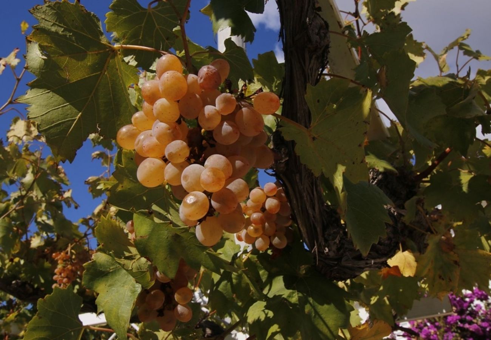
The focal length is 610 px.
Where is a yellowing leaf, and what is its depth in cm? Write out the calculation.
Position in the image: (404, 263)
Opposite edges: (393, 256), (415, 269)
Apparent span = √((415 - 393)² + (269 - 256)²) = 26 px
Physical span ≈ 3.1 cm
Distance from the camera = focal length × physical span / apparent span = 610 × 3.1 / 26 = 72.7 cm
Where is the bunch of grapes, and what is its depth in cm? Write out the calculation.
Position in the image: (200, 147)
Opposite edges: (171, 54), (227, 231)
Apparent span = √((227 - 171)² + (231 - 54)²) = 186 px
Physical span ≈ 13.9 cm
Distance from the camera = focal length × physical span / apparent span = 610 × 13.9 / 186 = 45.6 cm
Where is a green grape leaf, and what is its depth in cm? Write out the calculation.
Position in the image: (333, 129)
Opposite edges: (328, 176), (338, 79)
Apparent span = √((338 - 328)² + (176 - 79)²) = 98 px
Physical span ≈ 7.8 cm
Distance from the camera = focal length × physical span / apparent span = 610 × 7.8 / 98 = 48.6 cm
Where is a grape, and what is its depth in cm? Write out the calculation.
Position in the image: (173, 85)
Opposite edges: (166, 71), (178, 99)
Apparent span = √((178 - 166)² + (99 - 71)²) = 30 px
Physical span ≈ 2.2 cm
Distance from the camera = focal length × physical span / apparent span = 610 × 2.2 / 30 = 44.7 cm
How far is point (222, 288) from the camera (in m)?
0.619
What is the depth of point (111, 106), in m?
0.516
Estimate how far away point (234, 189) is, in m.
0.440
